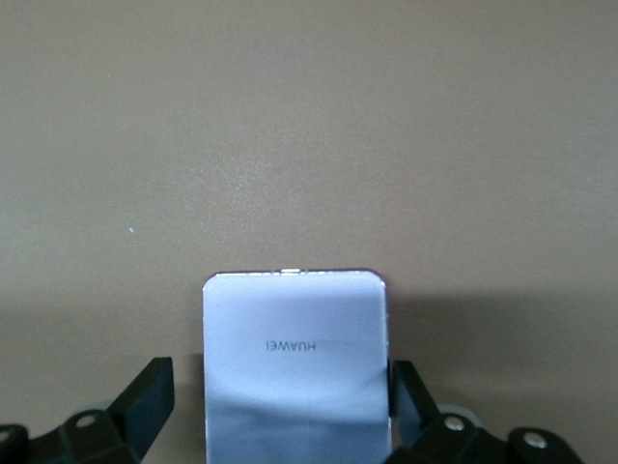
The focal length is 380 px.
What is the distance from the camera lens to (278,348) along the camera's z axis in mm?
146

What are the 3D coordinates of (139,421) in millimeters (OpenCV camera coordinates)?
(-56, 61, 120)

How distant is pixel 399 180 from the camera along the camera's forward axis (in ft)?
0.54

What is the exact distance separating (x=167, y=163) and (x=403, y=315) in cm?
12.8

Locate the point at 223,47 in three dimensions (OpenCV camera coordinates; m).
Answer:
(-0.042, -0.088, 0.176)

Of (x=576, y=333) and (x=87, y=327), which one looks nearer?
(x=576, y=333)

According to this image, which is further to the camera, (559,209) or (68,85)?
(68,85)

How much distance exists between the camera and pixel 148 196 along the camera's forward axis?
175 mm

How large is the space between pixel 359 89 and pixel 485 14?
0.07m

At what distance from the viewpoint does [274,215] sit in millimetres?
169

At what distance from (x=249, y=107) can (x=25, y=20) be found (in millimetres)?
125

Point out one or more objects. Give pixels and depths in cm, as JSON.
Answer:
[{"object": "phone", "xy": [294, 359], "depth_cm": 14.5}]

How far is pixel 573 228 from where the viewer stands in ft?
0.51

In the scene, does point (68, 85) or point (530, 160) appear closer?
point (530, 160)

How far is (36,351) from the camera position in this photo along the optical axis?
0.18 metres

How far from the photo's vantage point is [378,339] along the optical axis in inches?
5.62

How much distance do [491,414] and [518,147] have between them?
0.11m

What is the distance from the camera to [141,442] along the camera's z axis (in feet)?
0.40
